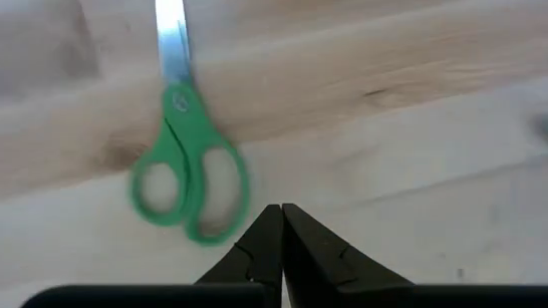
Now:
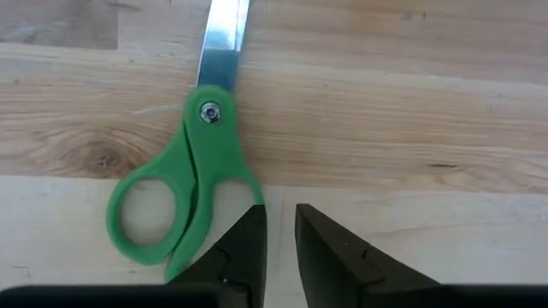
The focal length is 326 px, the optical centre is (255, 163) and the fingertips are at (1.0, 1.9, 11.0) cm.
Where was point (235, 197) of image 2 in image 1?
[218, 161]
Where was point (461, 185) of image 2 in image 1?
[396, 103]
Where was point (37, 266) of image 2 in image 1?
[91, 251]
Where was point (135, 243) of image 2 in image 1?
[157, 213]
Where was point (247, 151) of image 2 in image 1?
[217, 125]
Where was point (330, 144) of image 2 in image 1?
[279, 100]
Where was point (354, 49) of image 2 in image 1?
[273, 21]
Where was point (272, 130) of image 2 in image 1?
[231, 102]
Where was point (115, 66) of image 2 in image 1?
[106, 89]
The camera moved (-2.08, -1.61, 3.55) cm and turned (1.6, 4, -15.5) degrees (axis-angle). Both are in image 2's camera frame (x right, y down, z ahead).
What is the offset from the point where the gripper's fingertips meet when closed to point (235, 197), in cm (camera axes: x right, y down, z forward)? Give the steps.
Same point in image 1: (218, 161)
Lens distortion: small
Without the rotation = (218, 161) rotated by (-1.6, -4, 15.5) degrees = (196, 157)
Disparity in y = 157 - 197 = -40 px
Pixels from centre = 157 - 163 = -6 px
Depth = (focal length * move down - pixels from centre * move ahead) / disparity = (326 * (-1.61) - (-6) * 3.55) / (-40) = (-524.86 - (-21.3)) / (-40) = -503.56 / (-40) = 12.6 cm
Right of the camera = (x - centre x) * depth / focal length = (235 - 255) * 12.6 / 326 = -0.8 cm
Down from the camera = (y - centre y) * depth / focal length = (197 - 163) * 12.6 / 326 = 1.3 cm
Offset = (right, down, depth) - fingertips = (-0.8, 1.3, 12.6) - (1.0, 1.9, 11.0) = (-1.8, -0.6, 1.6) cm
Between the fingers? no
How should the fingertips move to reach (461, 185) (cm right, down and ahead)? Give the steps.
Same point in image 1: (396, 103)
Lens distortion: small
Without the rotation = (396, 103) rotated by (-1.6, -4, 15.5) degrees = (379, 149)
Disparity in x = 379 - 461 = -82 px
Pixels from centre = 379 - 255 = 124 px
Depth = (focal length * move right - pixels from centre * move ahead) / disparity = (326 * (-2.08) - 124 * 3.55) / (-82) = (-678.08 - 440.2) / (-82) = -1118.28 / (-82) = 13.6 cm
Right of the camera = (x - centre x) * depth / focal length = (461 - 255) * 13.6 / 326 = 8.6 cm
Down from the camera = (y - centre y) * depth / focal length = (185 - 163) * 13.6 / 326 = 0.9 cm
Offset = (right, down, depth) - fingertips = (8.6, 0.9, 13.6) - (1.0, 1.9, 11.0) = (7.6, -1.0, 2.6) cm
Between the fingers? no
